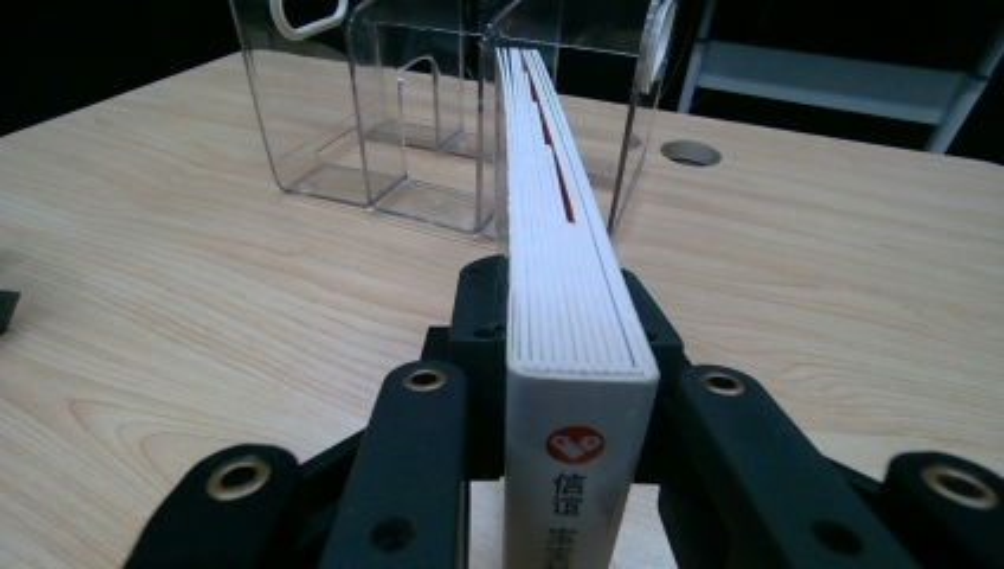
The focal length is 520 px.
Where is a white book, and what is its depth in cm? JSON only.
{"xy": [569, 271], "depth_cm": 8.6}
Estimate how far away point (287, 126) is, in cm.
35.8
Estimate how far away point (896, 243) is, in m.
0.33
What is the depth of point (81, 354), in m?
0.25
